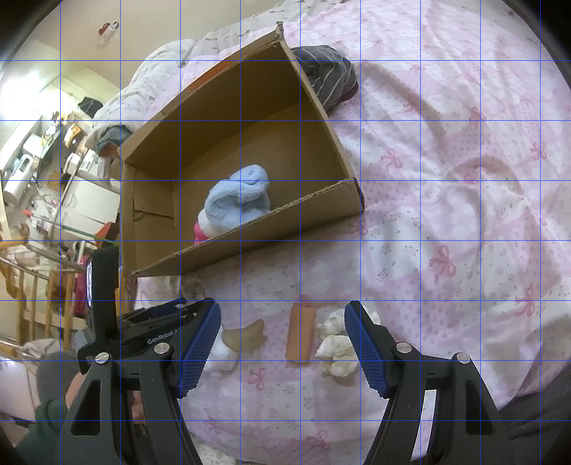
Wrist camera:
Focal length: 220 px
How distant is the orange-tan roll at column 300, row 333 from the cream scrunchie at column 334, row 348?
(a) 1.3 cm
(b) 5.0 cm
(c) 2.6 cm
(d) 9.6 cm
(b) 5.0 cm
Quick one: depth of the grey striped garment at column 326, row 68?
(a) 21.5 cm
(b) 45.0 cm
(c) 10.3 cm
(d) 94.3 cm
(a) 21.5 cm
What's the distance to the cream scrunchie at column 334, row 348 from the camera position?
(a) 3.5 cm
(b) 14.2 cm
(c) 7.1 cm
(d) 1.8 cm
(b) 14.2 cm
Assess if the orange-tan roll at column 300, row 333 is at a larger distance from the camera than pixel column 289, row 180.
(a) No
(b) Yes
(a) No
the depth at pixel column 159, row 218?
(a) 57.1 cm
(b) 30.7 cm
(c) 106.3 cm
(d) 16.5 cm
(b) 30.7 cm
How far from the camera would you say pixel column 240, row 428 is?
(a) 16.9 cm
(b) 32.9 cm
(a) 16.9 cm
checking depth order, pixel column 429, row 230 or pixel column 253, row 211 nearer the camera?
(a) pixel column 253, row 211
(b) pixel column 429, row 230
(b) pixel column 429, row 230
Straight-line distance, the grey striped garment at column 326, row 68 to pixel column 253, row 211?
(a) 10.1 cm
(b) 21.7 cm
(b) 21.7 cm
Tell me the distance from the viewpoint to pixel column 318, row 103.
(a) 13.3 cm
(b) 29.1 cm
(a) 13.3 cm
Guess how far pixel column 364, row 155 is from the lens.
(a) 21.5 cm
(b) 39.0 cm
(a) 21.5 cm
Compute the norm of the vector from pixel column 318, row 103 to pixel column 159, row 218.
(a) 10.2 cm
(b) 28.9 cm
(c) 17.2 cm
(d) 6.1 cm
(b) 28.9 cm
